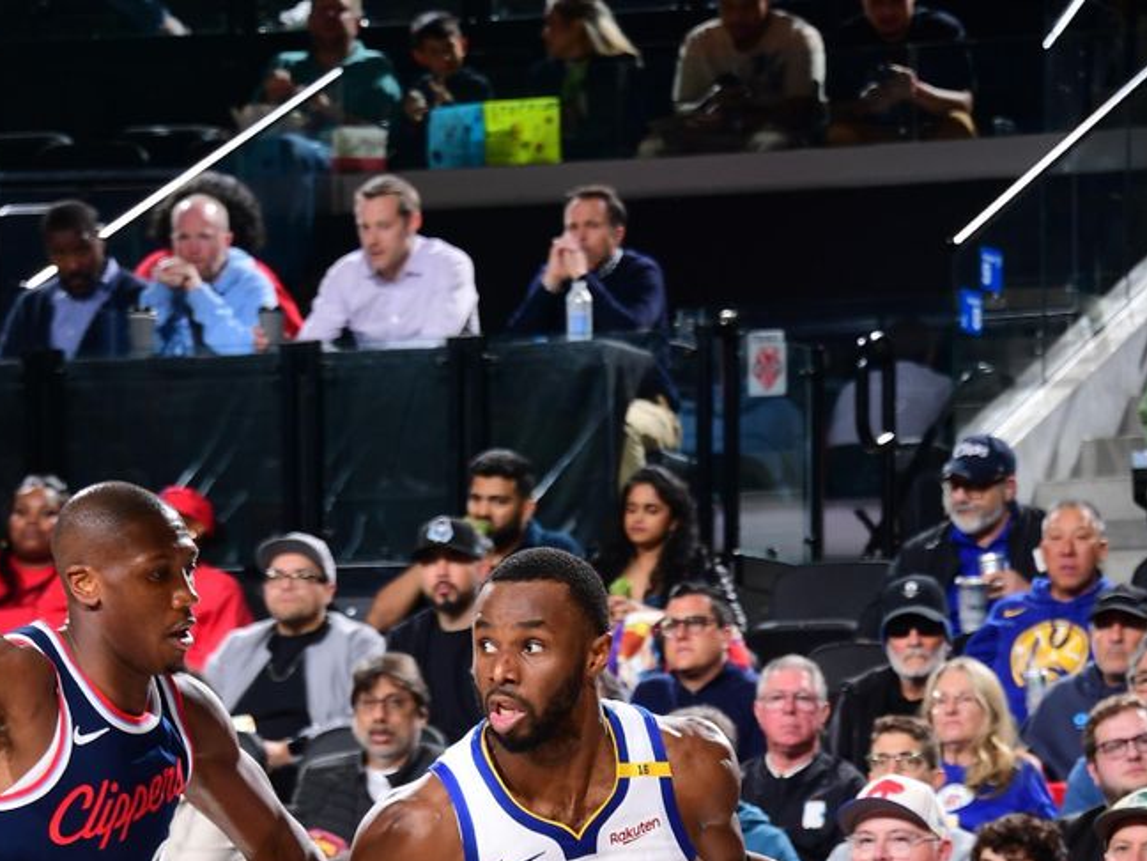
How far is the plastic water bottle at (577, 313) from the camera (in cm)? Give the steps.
Endpoints: (579, 279), (580, 340)
Physical span ≈ 27.8 cm
Span in the image = √((580 − 579)² + (340 − 279)²) = 61 px
Focal length ≈ 2790 px
Depth = focal length × physical span ÷ span in the image = 2790 × 27.8 ÷ 61 = 1271.5 cm
